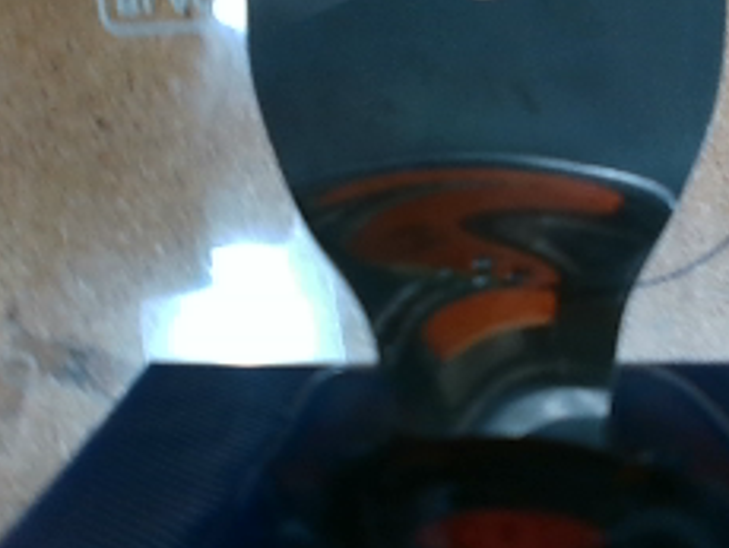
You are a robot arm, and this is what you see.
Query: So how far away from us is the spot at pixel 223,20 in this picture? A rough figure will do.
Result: About 0.24 m.
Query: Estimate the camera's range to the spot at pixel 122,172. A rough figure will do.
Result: About 0.24 m.
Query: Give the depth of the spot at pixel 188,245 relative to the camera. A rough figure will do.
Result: About 0.25 m.
